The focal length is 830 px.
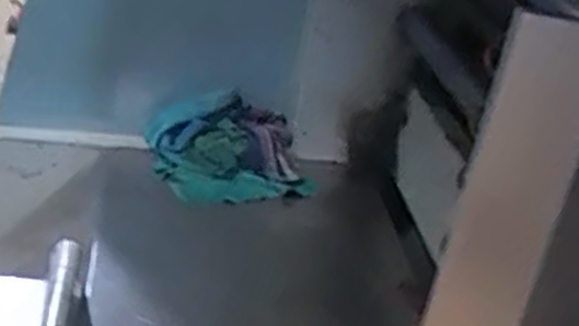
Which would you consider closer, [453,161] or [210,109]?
[453,161]

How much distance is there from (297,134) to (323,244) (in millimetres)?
211

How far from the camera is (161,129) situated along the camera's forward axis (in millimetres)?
1529

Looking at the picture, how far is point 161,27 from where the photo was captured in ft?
5.040

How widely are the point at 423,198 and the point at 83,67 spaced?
66.4 cm

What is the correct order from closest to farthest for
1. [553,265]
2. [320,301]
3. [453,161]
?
[553,265] < [453,161] < [320,301]

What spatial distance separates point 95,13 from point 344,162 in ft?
1.753

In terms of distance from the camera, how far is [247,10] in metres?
1.489

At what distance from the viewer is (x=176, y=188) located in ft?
4.905

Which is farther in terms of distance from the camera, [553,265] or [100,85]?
[100,85]

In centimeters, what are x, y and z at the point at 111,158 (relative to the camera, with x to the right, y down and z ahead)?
(-32.8, -0.9, 151.7)

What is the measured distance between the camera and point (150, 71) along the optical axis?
60.75 inches

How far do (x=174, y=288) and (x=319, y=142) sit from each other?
37.1cm

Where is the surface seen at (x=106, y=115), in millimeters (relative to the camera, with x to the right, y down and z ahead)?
(-342, -89, 1543)

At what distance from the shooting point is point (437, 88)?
52.34 inches

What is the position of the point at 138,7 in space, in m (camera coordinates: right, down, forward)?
(-0.281, -0.290, 1.533)

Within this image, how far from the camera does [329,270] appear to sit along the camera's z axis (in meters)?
1.453

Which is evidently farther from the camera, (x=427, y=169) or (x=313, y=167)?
(x=313, y=167)

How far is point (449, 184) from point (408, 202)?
0.126m

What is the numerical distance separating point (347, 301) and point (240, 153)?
12.61 inches

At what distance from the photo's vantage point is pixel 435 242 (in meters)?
1.334

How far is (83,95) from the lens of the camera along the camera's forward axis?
1.531m

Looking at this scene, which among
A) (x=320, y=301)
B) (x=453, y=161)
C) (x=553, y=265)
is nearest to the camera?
(x=553, y=265)
